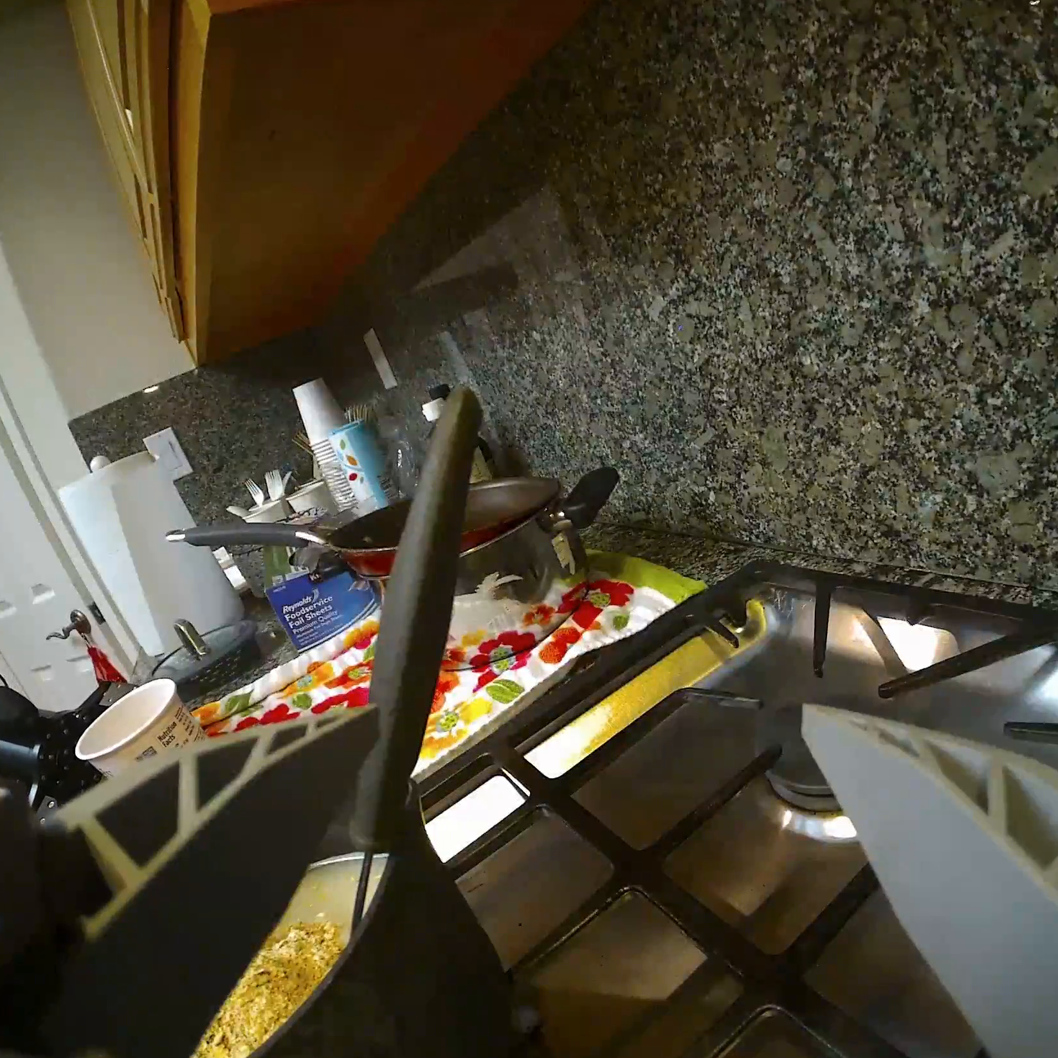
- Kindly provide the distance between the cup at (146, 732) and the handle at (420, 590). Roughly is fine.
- The distance is about 0.39m.
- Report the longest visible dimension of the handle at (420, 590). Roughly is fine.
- Estimated 0.12m.
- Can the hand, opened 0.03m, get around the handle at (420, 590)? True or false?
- True.
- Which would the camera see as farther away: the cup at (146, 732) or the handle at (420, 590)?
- Farther: the cup
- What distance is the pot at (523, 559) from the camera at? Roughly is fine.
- 0.51m from the camera.
